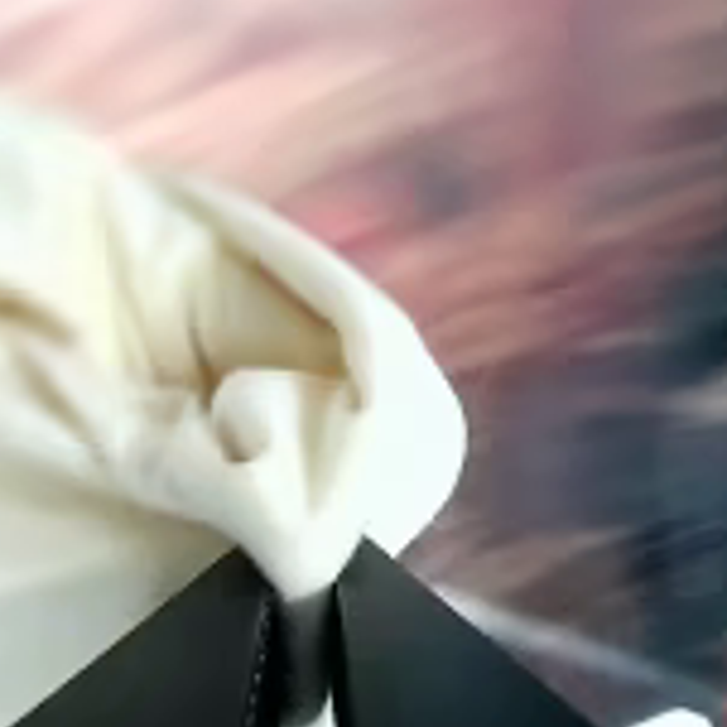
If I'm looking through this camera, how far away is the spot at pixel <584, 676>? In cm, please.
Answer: Roughly 42.1 centimeters
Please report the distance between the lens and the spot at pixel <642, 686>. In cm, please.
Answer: Roughly 43.4 centimeters
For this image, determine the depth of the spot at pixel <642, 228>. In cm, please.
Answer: Roughly 37.5 centimeters
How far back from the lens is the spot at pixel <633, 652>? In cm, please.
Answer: Roughly 42.8 centimeters
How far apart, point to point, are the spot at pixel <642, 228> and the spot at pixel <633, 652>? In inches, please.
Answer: Roughly 6.2 inches
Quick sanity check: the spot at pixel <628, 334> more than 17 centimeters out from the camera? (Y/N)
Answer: Y
